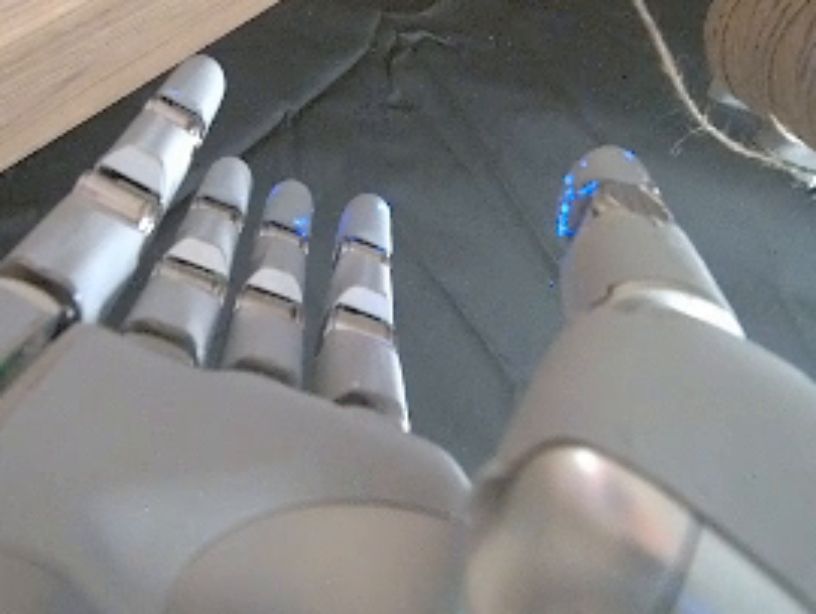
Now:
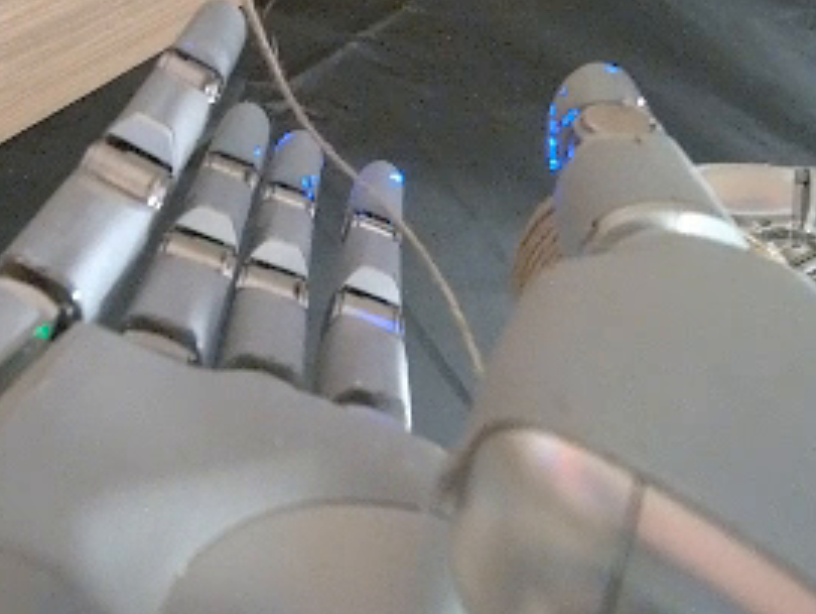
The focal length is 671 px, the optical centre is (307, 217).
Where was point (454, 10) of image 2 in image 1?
out of view
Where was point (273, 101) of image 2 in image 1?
[406, 32]
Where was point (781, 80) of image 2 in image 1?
out of view
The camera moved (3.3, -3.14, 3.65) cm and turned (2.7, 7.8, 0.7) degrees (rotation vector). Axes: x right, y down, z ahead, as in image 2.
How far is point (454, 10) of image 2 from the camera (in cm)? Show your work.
In image 1: out of view, so can't triangulate
Depth ≈ 68.2 cm
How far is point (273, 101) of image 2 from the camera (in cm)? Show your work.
In image 1: (406, 32)
Lens distortion: small, but non-square pixels can throw off triangulation
Depth ≈ 56.2 cm
